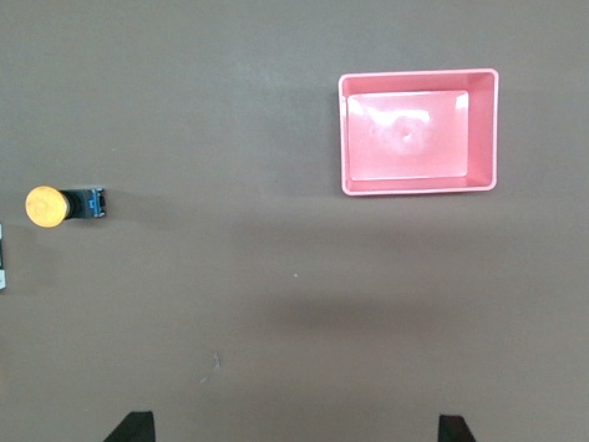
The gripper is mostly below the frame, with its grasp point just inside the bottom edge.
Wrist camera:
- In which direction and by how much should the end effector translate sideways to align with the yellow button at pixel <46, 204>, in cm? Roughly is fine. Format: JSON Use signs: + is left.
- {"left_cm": 26}
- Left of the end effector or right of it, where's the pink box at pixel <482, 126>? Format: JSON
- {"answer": "right"}
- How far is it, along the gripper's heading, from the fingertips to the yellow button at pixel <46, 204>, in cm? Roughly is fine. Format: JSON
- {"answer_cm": 30}
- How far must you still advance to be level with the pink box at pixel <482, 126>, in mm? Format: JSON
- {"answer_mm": 323}
